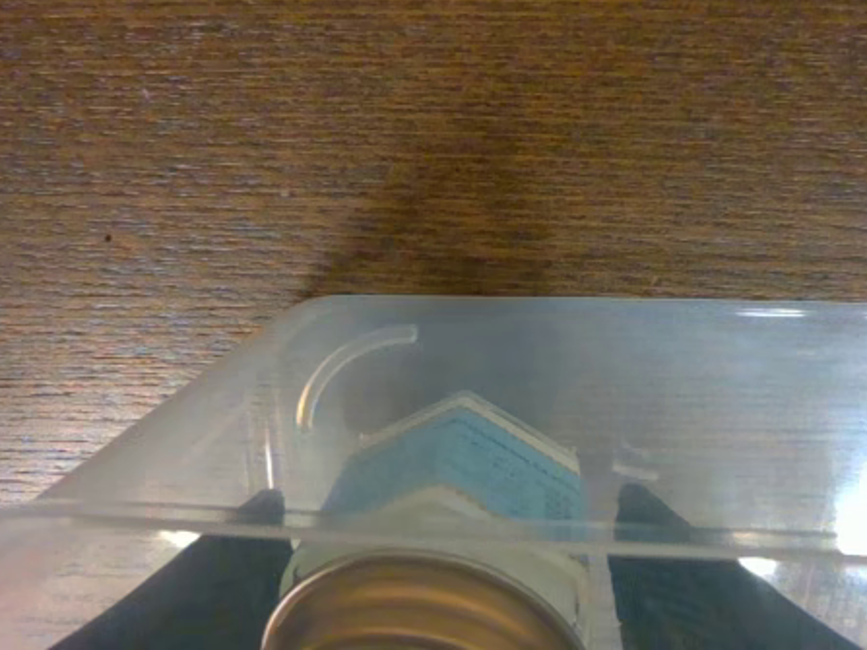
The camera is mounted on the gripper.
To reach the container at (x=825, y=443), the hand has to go right.
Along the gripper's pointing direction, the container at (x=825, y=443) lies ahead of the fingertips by 18 millimetres.
